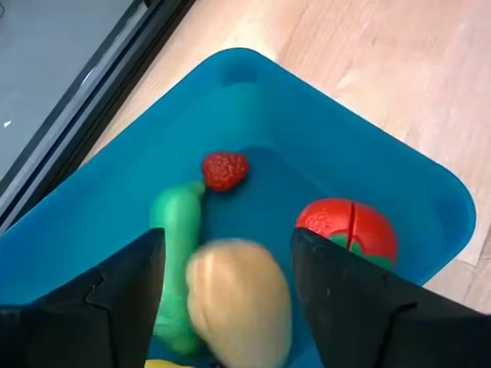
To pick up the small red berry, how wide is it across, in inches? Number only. 1.0
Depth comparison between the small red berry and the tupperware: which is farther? small red berry
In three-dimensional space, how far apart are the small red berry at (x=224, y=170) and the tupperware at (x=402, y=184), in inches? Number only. 3.5
